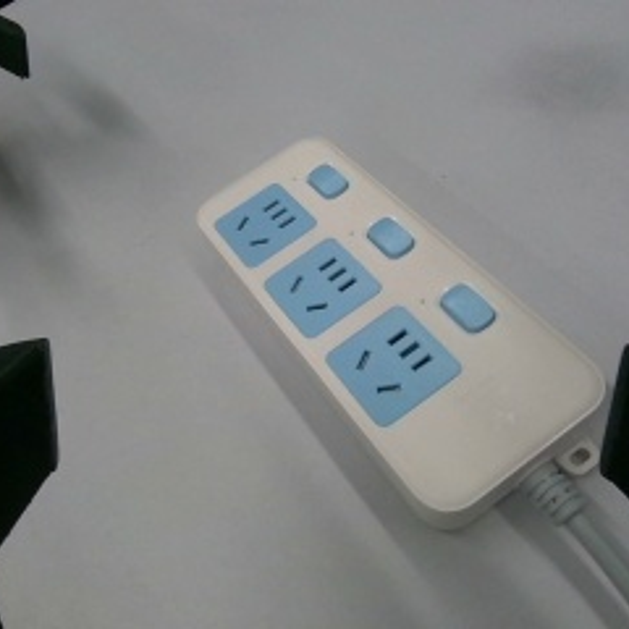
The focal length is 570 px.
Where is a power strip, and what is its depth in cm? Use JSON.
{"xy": [465, 389], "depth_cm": 18.1}
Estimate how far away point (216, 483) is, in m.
0.217
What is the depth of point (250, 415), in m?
0.228
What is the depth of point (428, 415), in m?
0.180
